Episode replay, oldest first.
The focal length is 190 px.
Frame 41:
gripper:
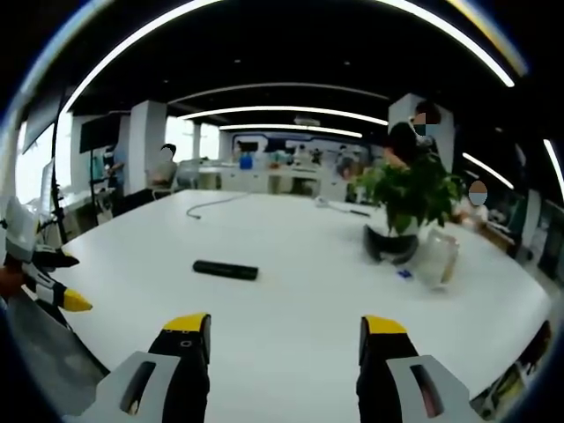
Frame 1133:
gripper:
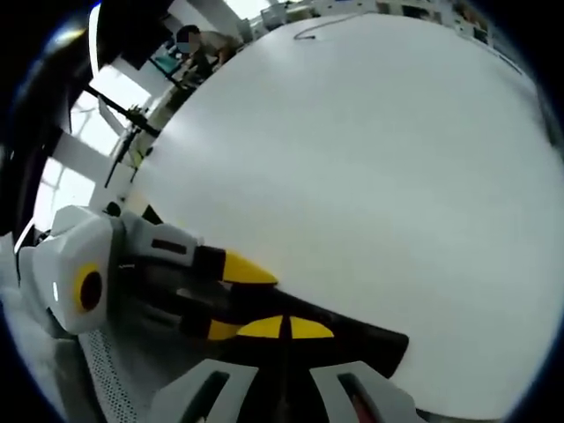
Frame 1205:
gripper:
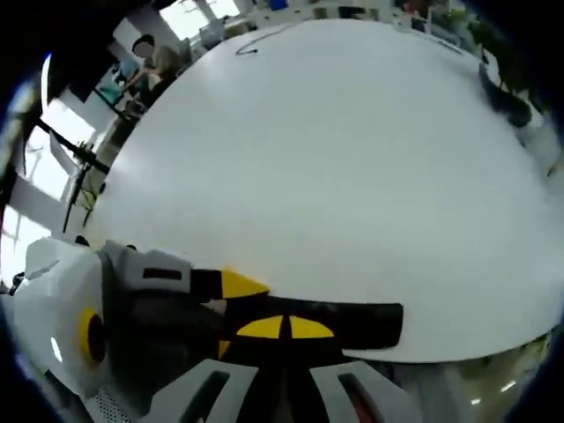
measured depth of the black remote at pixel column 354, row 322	4.8 in.
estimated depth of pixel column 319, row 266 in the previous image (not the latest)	6.0 in.
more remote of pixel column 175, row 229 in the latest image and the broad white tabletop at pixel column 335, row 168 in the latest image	Pixel column 175, row 229 in the latest image.
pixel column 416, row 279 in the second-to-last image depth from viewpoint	4.4 in.
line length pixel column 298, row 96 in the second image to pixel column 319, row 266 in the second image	9.9 in.
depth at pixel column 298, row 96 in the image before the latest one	9.4 in.
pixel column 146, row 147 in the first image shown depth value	112.8 in.
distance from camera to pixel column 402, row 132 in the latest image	6.8 in.
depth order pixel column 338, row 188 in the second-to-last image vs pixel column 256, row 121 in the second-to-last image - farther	Pixel column 256, row 121 in the second-to-last image.
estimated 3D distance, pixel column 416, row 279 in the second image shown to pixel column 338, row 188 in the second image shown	4.1 in.
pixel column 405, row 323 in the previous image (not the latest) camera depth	4.1 in.
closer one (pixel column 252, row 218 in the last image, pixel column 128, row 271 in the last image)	Pixel column 128, row 271 in the last image.
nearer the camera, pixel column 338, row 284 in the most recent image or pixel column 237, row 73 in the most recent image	Pixel column 338, row 284 in the most recent image.
